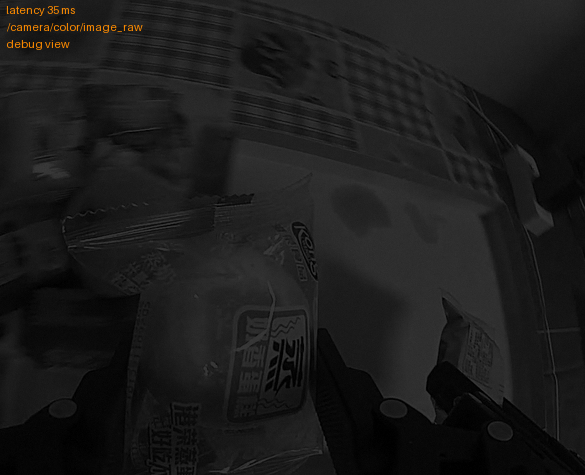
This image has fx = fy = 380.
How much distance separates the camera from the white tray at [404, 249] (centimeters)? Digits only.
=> 30
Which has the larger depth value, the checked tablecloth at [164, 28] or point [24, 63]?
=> checked tablecloth at [164, 28]
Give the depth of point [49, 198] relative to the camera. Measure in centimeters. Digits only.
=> 20
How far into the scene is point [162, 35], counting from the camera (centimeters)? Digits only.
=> 31
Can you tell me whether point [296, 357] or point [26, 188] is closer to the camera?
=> point [296, 357]
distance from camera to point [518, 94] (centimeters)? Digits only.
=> 54
